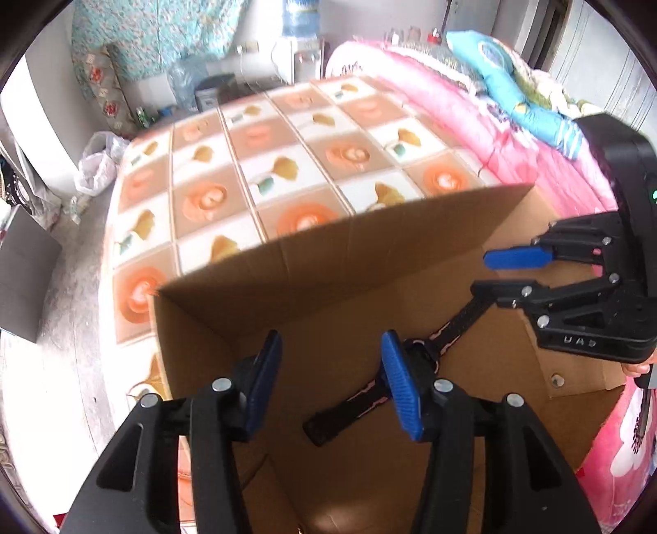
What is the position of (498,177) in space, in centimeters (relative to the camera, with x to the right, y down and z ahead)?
(27.8, -16.5, 32.5)

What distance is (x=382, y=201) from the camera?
275 mm

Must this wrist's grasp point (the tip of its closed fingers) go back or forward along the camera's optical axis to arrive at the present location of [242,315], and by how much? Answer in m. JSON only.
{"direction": "forward", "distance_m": 0.035}

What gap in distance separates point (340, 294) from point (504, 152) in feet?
1.23

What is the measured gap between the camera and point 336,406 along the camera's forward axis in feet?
0.59

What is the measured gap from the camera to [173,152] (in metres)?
0.31

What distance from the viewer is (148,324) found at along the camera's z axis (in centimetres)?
19.9

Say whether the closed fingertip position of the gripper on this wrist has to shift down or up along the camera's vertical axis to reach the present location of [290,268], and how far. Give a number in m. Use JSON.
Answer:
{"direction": "up", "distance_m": 0.040}

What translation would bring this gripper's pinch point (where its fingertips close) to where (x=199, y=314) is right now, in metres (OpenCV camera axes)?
(-0.079, -0.012, 0.009)

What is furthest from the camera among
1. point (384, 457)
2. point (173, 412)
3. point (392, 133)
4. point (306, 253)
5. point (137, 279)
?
point (392, 133)

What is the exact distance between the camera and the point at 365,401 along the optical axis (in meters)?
0.18

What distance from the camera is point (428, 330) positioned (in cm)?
21.0

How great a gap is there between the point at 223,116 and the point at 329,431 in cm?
48.7

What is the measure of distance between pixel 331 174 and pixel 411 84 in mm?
357

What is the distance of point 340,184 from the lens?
0.930ft

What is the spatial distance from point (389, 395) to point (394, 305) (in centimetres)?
7.9

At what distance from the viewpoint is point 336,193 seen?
277mm

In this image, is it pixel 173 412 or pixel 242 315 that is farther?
pixel 242 315

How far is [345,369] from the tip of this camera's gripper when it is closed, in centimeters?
7.6

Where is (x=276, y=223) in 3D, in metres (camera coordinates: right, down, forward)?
(-0.055, -0.056, 0.256)

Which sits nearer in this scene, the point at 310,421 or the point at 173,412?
the point at 173,412

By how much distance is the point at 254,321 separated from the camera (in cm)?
18.2

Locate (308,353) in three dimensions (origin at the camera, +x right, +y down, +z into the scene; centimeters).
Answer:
(-1.7, 6.2, 19.8)

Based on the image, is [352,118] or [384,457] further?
[352,118]

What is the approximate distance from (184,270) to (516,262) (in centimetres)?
30.2

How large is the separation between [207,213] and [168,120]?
1.64 meters

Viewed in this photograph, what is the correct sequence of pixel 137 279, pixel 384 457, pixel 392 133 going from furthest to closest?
pixel 392 133 → pixel 137 279 → pixel 384 457
